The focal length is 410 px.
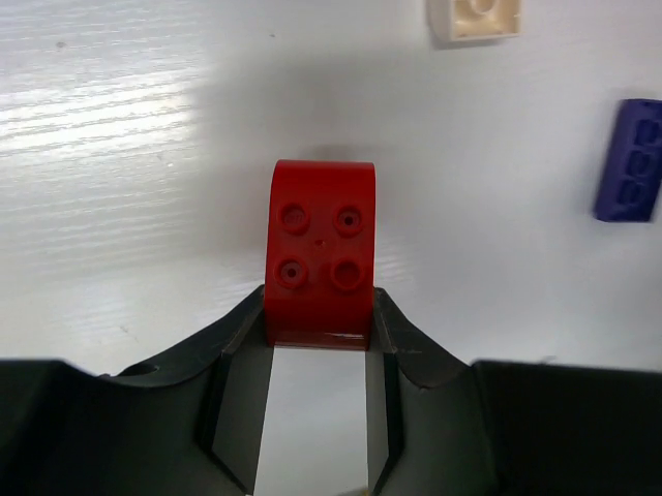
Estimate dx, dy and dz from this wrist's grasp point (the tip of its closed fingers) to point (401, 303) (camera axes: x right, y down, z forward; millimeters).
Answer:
(44, 11, 68)

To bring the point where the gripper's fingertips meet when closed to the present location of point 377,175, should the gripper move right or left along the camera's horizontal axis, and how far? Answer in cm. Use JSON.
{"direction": "right", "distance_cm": 2.8}

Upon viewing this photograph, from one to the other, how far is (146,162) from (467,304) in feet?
0.583

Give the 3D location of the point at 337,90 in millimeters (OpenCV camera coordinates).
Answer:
(3, -70, 176)

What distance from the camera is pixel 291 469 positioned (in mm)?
236

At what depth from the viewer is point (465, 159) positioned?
200 mm

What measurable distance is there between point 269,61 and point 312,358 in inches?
5.68

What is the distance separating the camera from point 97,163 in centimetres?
16.3

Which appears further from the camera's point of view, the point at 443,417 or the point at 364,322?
the point at 364,322

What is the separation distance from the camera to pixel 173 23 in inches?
6.08

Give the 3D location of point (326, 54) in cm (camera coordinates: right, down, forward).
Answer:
(-0.2, -8.3, 17.1)

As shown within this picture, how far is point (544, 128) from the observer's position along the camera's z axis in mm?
205

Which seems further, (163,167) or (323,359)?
(323,359)

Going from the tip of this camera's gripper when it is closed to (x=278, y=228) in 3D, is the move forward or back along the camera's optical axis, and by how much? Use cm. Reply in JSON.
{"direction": "back", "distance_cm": 2.9}

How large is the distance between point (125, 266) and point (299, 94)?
0.107 m

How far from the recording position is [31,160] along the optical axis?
157 millimetres

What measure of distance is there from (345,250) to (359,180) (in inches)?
0.90

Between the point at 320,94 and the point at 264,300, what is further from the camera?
the point at 320,94

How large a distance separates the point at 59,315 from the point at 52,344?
0.049ft

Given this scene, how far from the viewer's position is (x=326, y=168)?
5.04 inches

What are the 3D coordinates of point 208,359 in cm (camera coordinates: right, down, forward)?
(-2.5, 2.2, 8.1)

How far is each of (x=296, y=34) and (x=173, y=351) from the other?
137 millimetres

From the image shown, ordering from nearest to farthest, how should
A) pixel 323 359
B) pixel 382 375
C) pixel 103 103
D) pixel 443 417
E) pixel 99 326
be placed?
pixel 443 417 < pixel 382 375 < pixel 103 103 < pixel 99 326 < pixel 323 359

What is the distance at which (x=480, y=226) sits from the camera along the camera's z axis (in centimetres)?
21.4

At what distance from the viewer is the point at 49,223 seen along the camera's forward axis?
0.544 ft

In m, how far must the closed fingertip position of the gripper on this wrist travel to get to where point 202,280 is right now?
0.066

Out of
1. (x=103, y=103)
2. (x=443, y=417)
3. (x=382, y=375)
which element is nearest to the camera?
(x=443, y=417)
